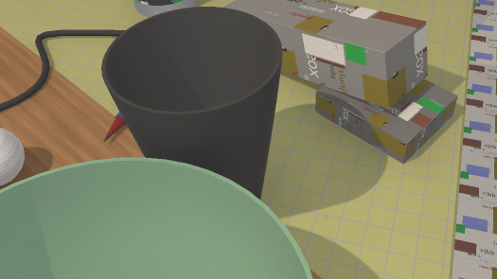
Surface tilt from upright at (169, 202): 10°
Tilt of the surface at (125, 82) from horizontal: 82°
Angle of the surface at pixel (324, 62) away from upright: 0°
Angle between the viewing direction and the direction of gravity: 45°
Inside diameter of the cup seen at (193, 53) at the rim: 95 mm
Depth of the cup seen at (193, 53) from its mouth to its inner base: 118 mm
